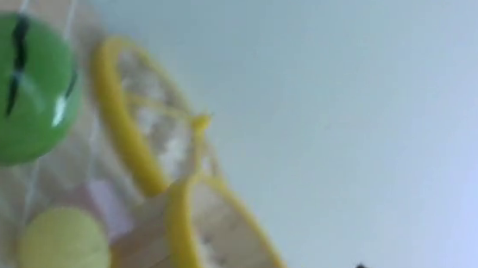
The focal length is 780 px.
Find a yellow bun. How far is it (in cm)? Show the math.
Pixel: (63, 242)
Endpoints: (18, 260), (110, 260)
Apparent span = 110 − 18 = 92 px
True span ≈ 4.6 cm
Depth = focal length × true span / apparent span = 780 × 4.6 / 92 = 39.0 cm
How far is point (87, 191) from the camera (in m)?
0.431
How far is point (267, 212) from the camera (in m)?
0.821
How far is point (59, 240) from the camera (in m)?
0.385
